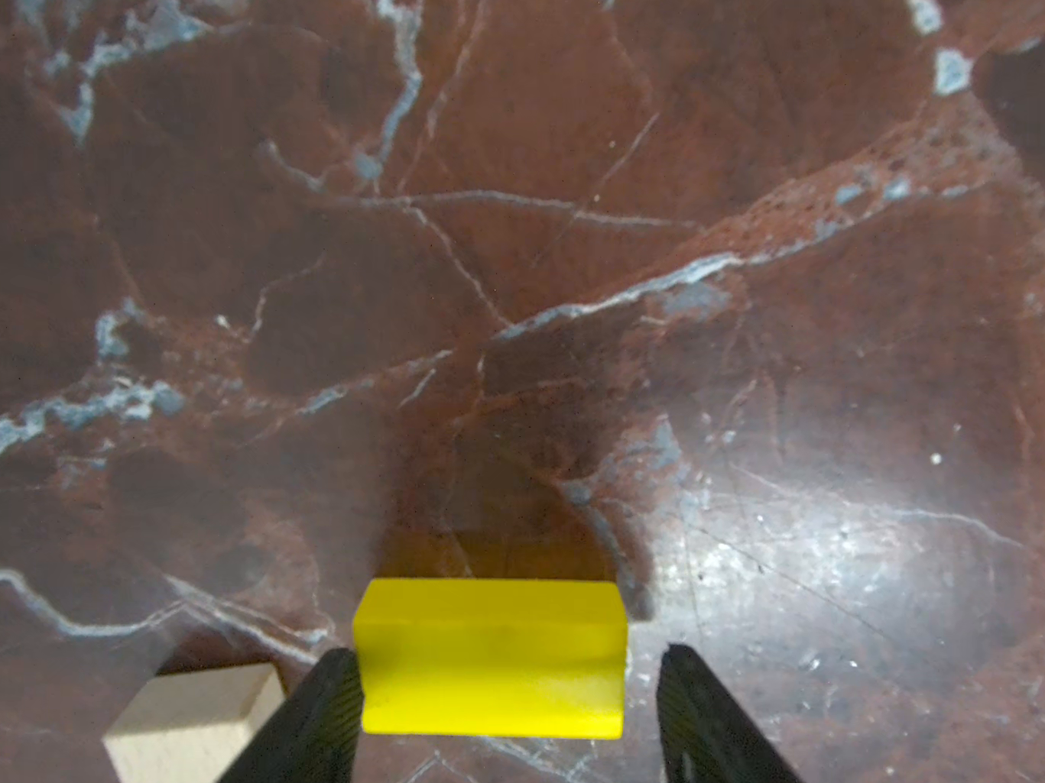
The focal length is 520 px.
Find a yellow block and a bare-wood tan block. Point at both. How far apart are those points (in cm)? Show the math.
Yellow block: at (485, 657), depth ≈ 9.2 cm
Bare-wood tan block: at (189, 723), depth ≈ 9.8 cm
Difference in the image plane ≈ 5.8 cm
Depth difference = 9.8 − 9.2 = 0.6 cm
Straight-line distance = √(difference in the image plane² + depth difference²) = √(5.8² + 0.6²) = 5.8 cm
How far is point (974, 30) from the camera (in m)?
0.080
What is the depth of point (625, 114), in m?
0.084
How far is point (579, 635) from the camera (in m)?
0.091
